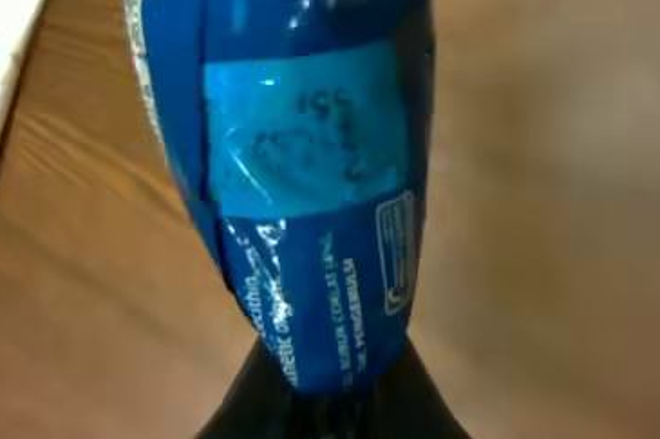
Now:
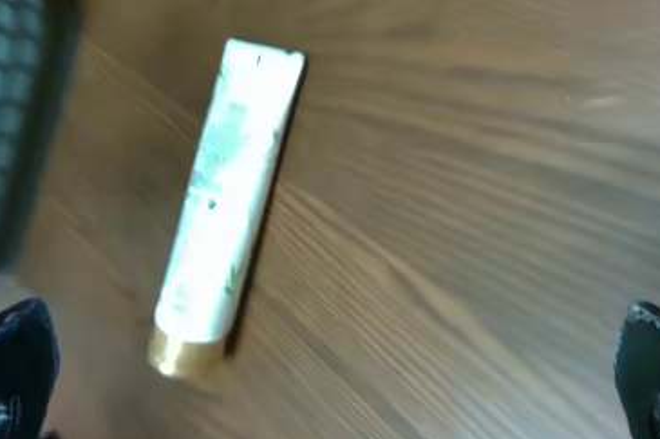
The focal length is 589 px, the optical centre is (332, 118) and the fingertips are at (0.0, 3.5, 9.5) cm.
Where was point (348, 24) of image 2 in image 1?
out of view
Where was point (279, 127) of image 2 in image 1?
[19, 50]
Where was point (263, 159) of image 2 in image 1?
[0, 82]
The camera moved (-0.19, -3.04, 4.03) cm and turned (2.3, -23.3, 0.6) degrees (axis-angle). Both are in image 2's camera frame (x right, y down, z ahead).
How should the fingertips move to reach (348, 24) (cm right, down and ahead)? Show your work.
In image 1: out of view, so can't triangulate
Depth by eye ≈ 34.1 cm
Right of the camera = (x - centre x) × depth / focal length = (348 - 332) × 34.1 / 589 = 0.9 cm
Down from the camera = (y - centre y) × depth / focal length = (24 - 118) × 34.1 / 589 = -5.4 cm
Offset = (right, down, depth) - fingertips = (0.9, -5.4, 34.1) - (0.0, 3.5, 9.5) = (0.9, -8.9, 24.6) cm
Between the fingers? no
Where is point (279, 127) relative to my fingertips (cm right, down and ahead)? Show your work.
In image 1: (19, 50)
Lens distortion: small
Corrected for the turn = (19, 50) rotated by (-2.3, 23.3, -0.6) degrees = (284, 82)
Parallax in y = 82 - 127 = -45 px
Pixels from centre = 82 - 118 = -36 px
Depth = (focal length × move down - pixels from centre × move ahead) / parallax = (589 × (-3.04) - (-36) × 4.03) / (-45) = (-1790.56 - (-145.08)) / (-45) = -1645.48 / (-45) = 36.6 cm
Right of the camera = (x - centre x) × depth / focal length = (279 - 332) × 36.6 / 589 = -3.3 cm
Down from the camera = (y - centre y) × depth / focal length = (127 - 118) × 36.6 / 589 = 0.6 cm
Offset = (right, down, depth) - fingertips = (-3.3, 0.6, 36.6) - (0.0, 3.5, 9.5) = (-3.3, -2.9, 27.1) cm
Between the fingers? no
